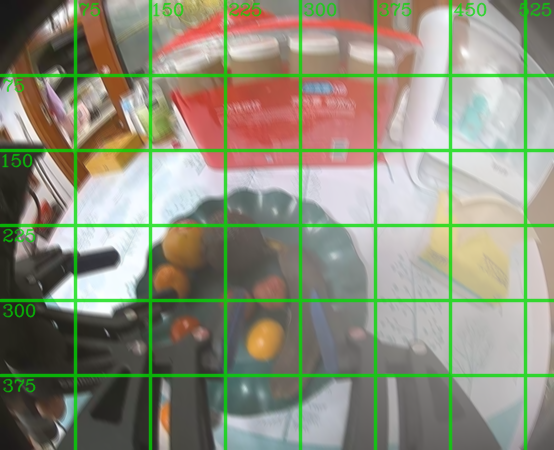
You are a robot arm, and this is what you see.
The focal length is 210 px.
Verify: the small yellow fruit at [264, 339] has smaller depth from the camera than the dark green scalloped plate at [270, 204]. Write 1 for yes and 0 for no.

1

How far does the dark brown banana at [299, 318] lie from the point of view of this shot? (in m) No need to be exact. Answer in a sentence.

The dark brown banana at [299, 318] has a depth from the camera of 0.16 m.

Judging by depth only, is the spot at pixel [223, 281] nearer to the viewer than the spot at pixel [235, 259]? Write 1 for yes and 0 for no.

0

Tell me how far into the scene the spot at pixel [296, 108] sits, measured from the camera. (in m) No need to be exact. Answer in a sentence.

The distance from the camera to the spot at pixel [296, 108] is 0.21 m.

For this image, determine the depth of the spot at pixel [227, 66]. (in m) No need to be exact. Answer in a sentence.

The camera sees the spot at pixel [227, 66] at a depth of 0.18 m.

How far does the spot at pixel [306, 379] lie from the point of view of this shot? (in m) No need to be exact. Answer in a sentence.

The image puts the spot at pixel [306, 379] at a depth of 0.14 m.

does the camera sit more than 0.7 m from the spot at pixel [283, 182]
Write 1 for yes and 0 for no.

0

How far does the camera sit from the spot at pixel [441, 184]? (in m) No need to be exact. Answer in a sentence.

Measured from the camera, the spot at pixel [441, 184] is 0.24 m away.

